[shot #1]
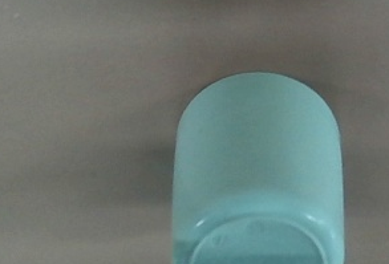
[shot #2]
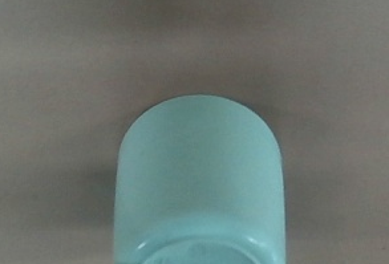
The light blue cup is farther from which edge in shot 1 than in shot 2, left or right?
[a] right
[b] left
b
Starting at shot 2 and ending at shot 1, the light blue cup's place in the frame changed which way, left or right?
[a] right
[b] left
a
